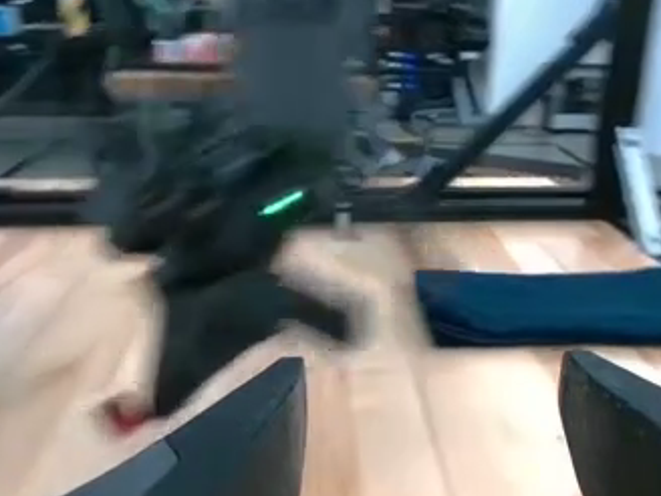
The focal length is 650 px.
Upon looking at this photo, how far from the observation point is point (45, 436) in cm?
38.5

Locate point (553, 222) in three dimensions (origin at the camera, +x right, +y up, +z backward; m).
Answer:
(0.263, 0.029, -0.757)

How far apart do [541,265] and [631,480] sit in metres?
0.58

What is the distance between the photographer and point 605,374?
92 millimetres

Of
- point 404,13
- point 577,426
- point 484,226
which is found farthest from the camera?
point 404,13

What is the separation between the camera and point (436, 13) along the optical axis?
2187 millimetres

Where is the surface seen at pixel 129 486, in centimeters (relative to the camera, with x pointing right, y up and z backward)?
(-1.9, -2.3, -6.4)

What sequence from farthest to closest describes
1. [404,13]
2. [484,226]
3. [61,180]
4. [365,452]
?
1. [404,13]
2. [61,180]
3. [484,226]
4. [365,452]

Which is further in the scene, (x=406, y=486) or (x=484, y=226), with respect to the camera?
(x=484, y=226)

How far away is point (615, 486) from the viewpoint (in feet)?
0.27

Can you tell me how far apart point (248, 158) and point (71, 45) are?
4.16 meters

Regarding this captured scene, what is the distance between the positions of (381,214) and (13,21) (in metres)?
3.98

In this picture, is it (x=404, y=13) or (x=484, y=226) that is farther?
(x=404, y=13)

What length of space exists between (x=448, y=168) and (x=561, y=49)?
0.18 m

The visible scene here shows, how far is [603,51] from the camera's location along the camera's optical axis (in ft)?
2.30

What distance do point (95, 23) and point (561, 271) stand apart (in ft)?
12.69

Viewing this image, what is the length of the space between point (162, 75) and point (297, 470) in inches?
80.89

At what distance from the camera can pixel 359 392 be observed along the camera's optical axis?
0.43m

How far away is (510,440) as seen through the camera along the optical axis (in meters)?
0.38

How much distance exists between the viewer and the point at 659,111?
4656 millimetres

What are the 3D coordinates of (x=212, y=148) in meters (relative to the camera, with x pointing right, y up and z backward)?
(-0.053, 0.045, -0.303)

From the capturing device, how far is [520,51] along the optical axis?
4.49 metres

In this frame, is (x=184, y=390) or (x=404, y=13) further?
(x=404, y=13)
